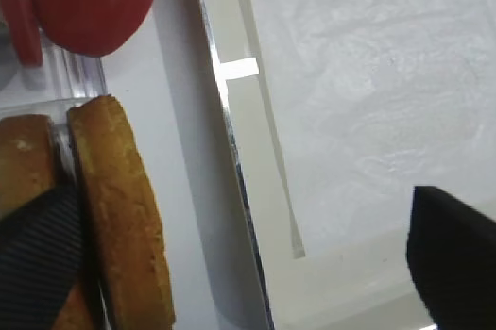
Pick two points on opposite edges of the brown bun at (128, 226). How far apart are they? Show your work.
Physical size ~ 1.9 cm
Endpoints: (94, 233), (160, 220)
Size in pixels = sqrt((160 - 94)**2 + (233 - 220)**2) = 67 px
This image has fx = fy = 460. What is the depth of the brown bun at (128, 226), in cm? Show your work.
Distance = focal length * physical size / size in pixels = 460 * 1.9 / 67 = 13.0 cm
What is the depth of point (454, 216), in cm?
9.9
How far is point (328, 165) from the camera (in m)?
0.270
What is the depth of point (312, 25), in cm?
27.6
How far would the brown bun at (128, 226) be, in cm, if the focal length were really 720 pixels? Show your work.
Distance = focal length * physical size / size in pixels = 720 * 1.9 / 67 = 20.4 cm
